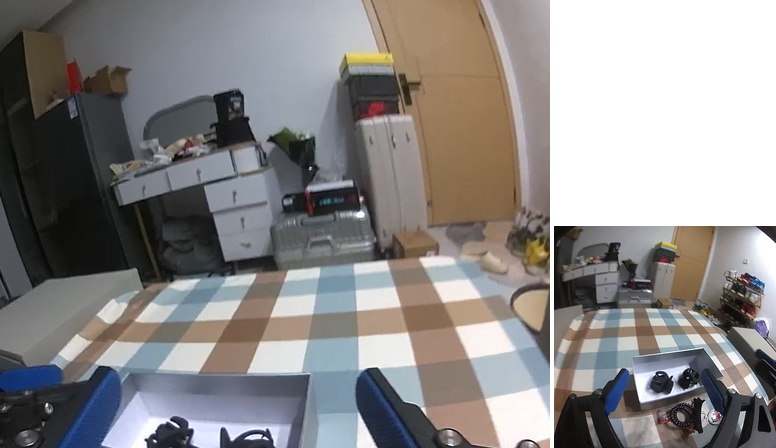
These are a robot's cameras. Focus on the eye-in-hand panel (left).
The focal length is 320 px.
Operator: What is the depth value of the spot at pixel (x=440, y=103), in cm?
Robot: ~178.4 cm.
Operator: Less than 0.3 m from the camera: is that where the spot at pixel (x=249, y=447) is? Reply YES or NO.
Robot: YES.
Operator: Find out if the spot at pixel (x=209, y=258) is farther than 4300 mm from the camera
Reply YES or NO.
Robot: NO.
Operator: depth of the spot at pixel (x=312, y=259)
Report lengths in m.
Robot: ~1.449 m.
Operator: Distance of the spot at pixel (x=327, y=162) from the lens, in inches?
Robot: ~79.6 in.
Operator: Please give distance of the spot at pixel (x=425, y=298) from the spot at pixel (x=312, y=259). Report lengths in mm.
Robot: ~1037 mm.
